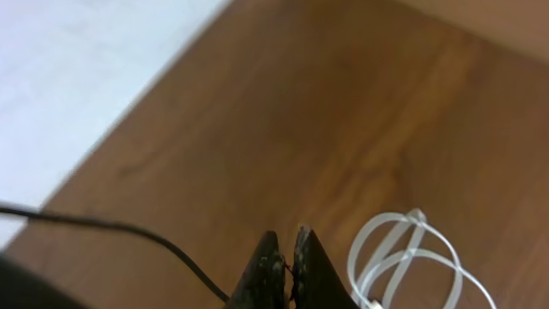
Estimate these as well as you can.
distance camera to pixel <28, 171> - 46 cm
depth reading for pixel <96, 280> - 43 cm
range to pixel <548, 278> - 28 cm
